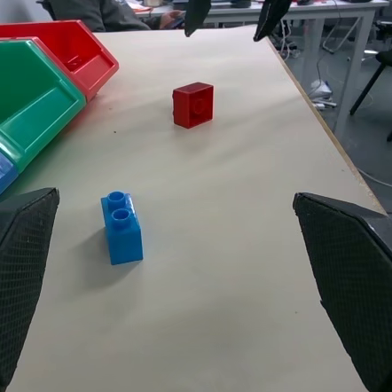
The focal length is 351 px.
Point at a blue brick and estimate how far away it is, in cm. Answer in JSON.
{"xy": [122, 226], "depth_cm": 16.7}
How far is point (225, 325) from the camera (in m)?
0.141
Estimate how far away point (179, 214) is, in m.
0.206
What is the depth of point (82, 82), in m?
0.309
